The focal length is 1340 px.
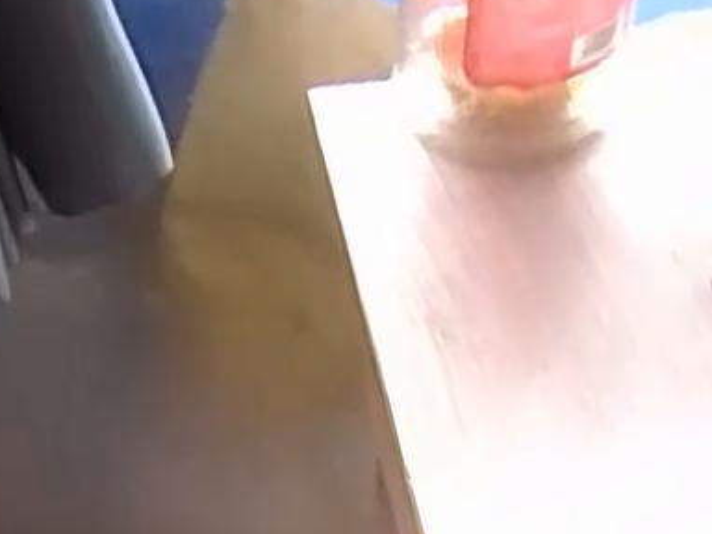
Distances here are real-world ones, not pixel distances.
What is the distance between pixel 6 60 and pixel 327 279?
0.440 m

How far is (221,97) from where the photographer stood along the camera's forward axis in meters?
1.033

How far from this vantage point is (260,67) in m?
1.014

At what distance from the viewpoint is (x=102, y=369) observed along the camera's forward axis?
1235 millimetres

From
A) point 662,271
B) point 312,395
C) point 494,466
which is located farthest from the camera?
point 312,395

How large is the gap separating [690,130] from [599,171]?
6.5 centimetres

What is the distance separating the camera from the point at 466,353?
531 mm

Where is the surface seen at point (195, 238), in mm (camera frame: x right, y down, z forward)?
(-134, -25, 1145)

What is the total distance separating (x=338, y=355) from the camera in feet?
3.870

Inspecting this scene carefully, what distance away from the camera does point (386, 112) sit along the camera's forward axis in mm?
649

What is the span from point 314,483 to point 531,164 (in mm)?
651

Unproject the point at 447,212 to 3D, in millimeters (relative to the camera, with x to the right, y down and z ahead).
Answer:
(41, -24, 597)

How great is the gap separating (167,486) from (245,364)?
14.4cm

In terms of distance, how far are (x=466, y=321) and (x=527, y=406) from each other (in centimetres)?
5.6

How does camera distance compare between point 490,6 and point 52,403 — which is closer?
point 490,6

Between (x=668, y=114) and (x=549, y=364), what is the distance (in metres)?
0.187

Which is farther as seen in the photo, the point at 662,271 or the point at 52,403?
the point at 52,403

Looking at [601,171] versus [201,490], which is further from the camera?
[201,490]

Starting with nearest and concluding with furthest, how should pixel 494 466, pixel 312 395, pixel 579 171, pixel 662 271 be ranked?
pixel 494 466 → pixel 662 271 → pixel 579 171 → pixel 312 395

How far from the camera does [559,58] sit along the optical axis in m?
0.589

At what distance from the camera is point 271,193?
1099 mm

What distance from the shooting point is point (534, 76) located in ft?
1.982

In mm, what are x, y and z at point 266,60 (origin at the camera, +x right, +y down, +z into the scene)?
(-67, -154, 1005)
